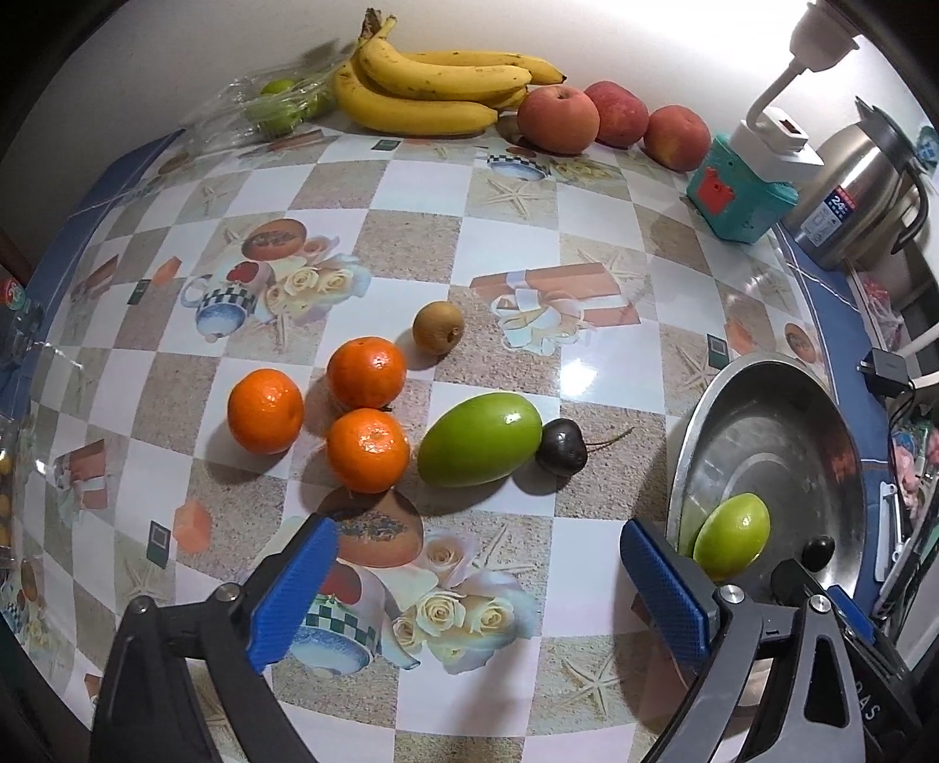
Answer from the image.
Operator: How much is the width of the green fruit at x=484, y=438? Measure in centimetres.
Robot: 3.5
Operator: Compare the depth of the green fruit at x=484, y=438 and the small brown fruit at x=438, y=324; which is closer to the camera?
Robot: green fruit
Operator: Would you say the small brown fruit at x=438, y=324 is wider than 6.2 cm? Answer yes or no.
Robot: No
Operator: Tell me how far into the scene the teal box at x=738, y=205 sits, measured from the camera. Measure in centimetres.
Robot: 21.3
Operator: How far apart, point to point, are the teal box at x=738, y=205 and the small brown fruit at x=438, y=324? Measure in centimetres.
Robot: 28.8
